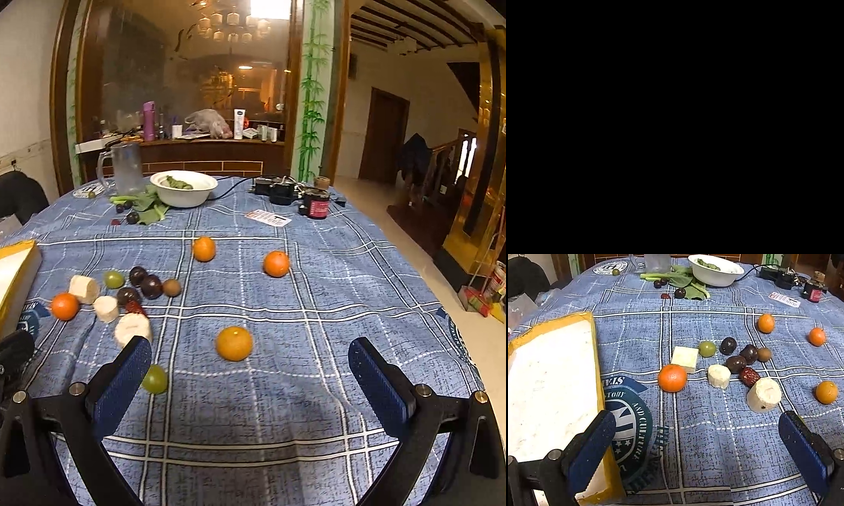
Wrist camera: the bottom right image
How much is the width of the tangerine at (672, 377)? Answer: roughly 0.035 metres
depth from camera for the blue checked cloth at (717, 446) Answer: It's 0.182 metres away.
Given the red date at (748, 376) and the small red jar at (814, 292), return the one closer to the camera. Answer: The red date is nearer.
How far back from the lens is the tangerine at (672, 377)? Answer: Looks like 0.224 metres.
